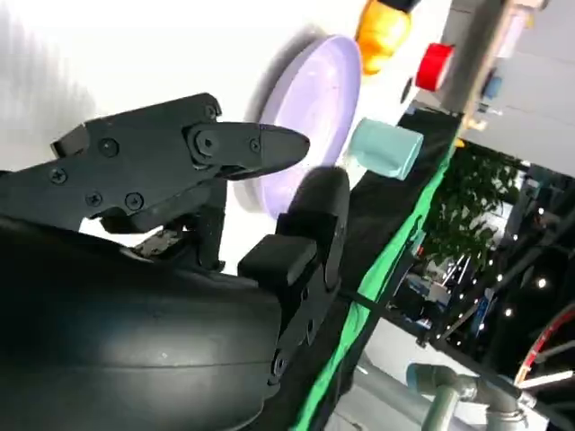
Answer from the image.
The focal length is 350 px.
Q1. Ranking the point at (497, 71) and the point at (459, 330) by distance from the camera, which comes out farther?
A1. The point at (459, 330)

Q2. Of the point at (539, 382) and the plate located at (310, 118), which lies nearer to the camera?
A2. The plate located at (310, 118)

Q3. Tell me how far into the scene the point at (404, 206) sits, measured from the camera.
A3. 1.02 m

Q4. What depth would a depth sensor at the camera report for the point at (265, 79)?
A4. 0.30 m

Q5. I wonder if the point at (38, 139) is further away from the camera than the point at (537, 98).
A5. No

